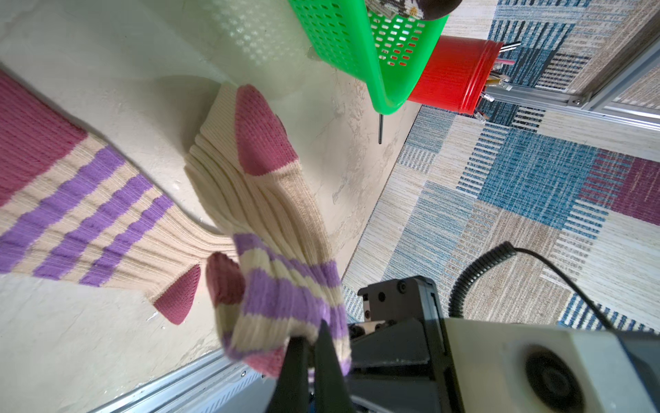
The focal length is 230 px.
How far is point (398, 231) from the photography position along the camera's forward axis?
2.444ft

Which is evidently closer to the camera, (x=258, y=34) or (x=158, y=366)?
(x=258, y=34)

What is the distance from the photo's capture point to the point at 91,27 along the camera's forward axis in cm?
11.4

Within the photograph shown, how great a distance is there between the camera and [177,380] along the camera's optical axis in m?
0.268

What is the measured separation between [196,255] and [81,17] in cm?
17.1

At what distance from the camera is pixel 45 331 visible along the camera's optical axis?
5.78 inches

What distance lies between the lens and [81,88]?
0.390ft

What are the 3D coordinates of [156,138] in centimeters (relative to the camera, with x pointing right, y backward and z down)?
(-10.9, -15.5, -3.9)

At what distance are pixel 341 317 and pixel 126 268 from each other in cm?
16.4

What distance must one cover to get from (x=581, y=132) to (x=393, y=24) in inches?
26.94

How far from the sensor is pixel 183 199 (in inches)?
7.40

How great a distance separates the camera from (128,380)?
21.2 centimetres

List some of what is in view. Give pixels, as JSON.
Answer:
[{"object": "raised sock", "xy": [283, 286]}]

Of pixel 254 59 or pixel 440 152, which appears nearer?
pixel 254 59

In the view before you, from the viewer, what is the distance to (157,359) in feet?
0.757

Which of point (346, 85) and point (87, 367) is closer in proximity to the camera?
point (87, 367)

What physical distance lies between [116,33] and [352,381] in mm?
208

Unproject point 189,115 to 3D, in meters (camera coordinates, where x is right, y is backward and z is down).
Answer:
(-0.094, -0.166, -0.057)
